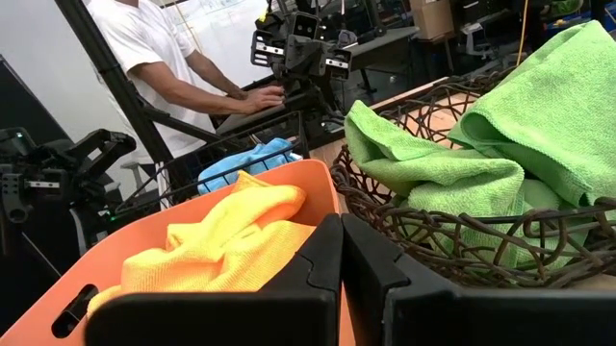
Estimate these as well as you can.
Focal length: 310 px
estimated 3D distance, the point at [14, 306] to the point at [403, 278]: 254.7 centimetres
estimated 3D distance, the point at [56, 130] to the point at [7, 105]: 34.0 centimetres
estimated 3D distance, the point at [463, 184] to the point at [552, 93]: 12.7 centimetres
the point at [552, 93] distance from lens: 27.2 centimetres
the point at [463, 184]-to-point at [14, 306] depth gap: 154.1 centimetres
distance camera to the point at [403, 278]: 6.3 centimetres
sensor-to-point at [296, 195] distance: 29.7 centimetres
